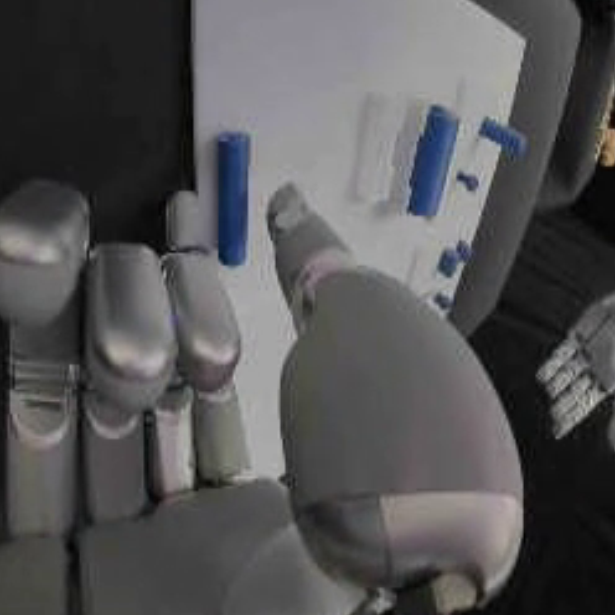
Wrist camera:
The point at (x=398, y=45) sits 185 mm from the camera.
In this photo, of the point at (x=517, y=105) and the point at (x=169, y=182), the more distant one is the point at (x=517, y=105).
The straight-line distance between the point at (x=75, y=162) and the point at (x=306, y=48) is 118 mm.
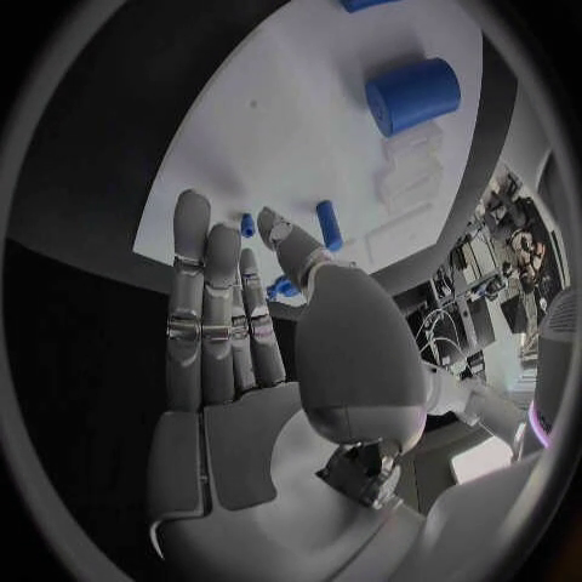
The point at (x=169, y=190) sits 111 mm from the camera.
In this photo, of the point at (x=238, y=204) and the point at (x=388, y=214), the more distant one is the point at (x=388, y=214).
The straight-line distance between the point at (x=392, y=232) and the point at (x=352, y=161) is 138 mm.
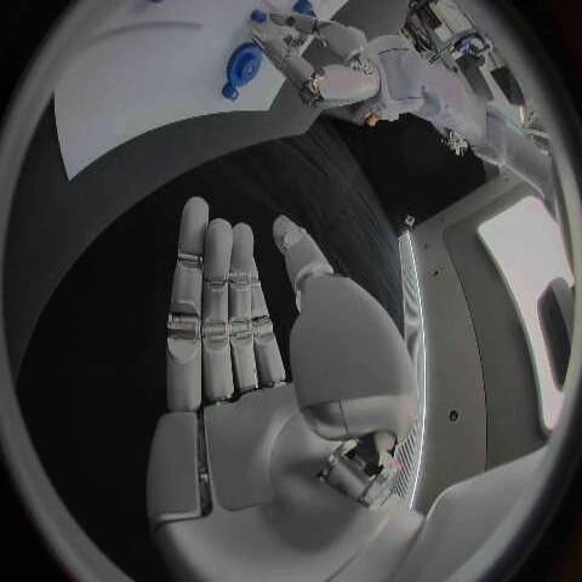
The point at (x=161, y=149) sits 165 mm from the camera.
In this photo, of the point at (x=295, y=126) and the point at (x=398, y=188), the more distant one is the point at (x=398, y=188).
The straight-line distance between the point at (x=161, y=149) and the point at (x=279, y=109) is 333 mm.
